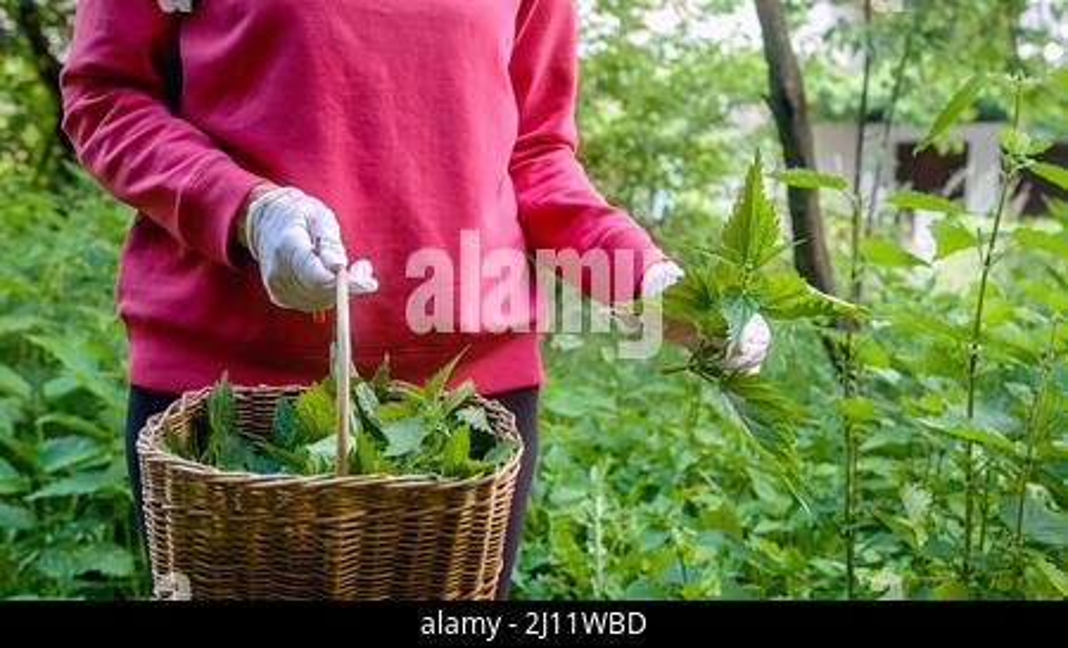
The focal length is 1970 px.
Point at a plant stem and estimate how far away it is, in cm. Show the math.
Location: (976, 331)
Edge pixels: (962, 577), (1019, 79)
Apparent span = √((1019 − 962)² + (577 − 79)²) = 501 px
Physical span ≈ 56.1 cm
Depth = focal length × physical span ÷ apparent span = 1970 × 56.1 ÷ 501 = 220.6 cm
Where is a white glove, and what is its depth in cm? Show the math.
Location: (746, 338)
Edge pixels: (649, 269), (763, 359)
Apparent span = √((763 − 649)² + (359 − 269)²) = 145 px
Physical span ≈ 14.4 cm
Depth = focal length × physical span ÷ apparent span = 1970 × 14.4 ÷ 145 = 195.6 cm
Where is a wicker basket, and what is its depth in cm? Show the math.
Location: (319, 521)
Edge pixels: (143, 497), (504, 535)
Apparent span = √((504 − 143)² + (535 − 497)²) = 363 px
Physical span ≈ 31.0 cm
Depth = focal length × physical span ÷ apparent span = 1970 × 31.0 ÷ 363 = 168.2 cm
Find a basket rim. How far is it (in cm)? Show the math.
Location: (312, 480)
Edge pixels: (136, 447), (516, 466)
Apparent span = √((516 − 136)² + (466 − 447)²) = 380 px
Physical span ≈ 33.4 cm
Depth = focal length × physical span ÷ apparent span = 1970 × 33.4 ÷ 380 = 173.2 cm
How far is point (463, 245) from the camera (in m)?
2.087
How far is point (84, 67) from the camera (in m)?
2.023
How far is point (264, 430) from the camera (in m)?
1.875
